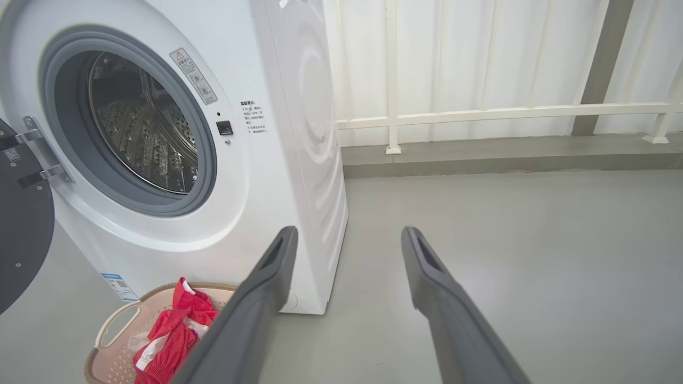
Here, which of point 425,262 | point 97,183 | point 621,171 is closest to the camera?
point 425,262

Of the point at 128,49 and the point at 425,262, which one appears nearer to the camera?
the point at 425,262

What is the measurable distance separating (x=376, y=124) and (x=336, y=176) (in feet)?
2.221

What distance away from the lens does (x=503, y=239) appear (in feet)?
2.773

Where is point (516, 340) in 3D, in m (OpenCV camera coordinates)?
(0.390, 0.279, 0.562)

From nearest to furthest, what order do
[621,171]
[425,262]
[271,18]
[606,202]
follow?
1. [425,262]
2. [271,18]
3. [606,202]
4. [621,171]

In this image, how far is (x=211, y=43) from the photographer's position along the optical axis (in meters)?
0.353

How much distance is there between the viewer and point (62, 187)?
559 mm

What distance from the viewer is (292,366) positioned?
1.885 ft

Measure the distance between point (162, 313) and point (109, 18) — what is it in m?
0.529

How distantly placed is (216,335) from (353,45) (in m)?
1.456

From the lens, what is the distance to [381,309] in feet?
2.214

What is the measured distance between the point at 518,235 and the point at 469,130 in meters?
0.789

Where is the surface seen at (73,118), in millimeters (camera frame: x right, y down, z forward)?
(-541, -194, 507)

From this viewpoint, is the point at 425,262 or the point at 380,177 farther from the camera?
the point at 380,177

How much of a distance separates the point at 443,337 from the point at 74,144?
2.441 ft

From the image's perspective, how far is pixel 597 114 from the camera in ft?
4.049

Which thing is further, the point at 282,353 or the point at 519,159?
the point at 519,159

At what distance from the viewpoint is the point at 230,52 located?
0.355 m

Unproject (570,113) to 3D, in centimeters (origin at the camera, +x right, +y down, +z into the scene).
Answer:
(111.0, -48.3, 121.0)

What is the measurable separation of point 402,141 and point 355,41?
564mm

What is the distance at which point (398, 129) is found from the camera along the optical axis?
148.2cm

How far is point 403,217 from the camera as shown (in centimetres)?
102.2
